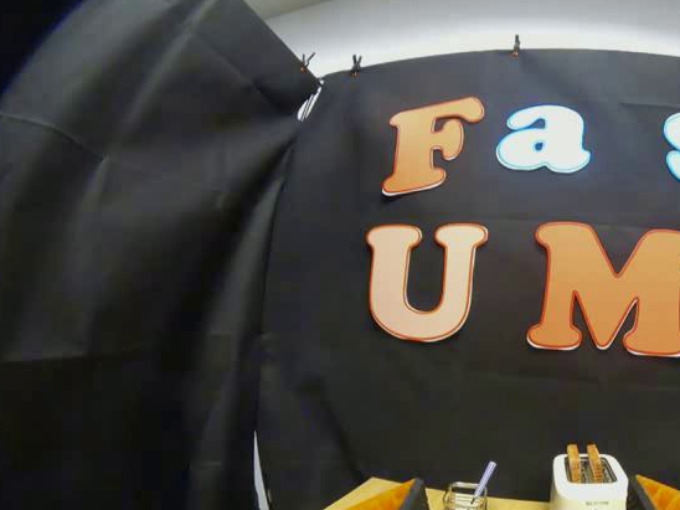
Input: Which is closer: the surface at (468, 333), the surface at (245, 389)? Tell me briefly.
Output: the surface at (468, 333)
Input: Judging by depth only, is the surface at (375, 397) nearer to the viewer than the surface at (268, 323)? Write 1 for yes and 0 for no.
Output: 1
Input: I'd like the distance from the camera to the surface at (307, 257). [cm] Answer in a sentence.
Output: The camera is 111.0 centimeters from the surface at (307, 257).
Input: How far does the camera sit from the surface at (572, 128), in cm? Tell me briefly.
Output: Looks like 85.0 centimeters.
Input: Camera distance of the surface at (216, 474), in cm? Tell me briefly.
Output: Roughly 87.5 centimeters.
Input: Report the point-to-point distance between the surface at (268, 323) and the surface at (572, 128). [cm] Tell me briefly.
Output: About 97.5 centimeters apart.
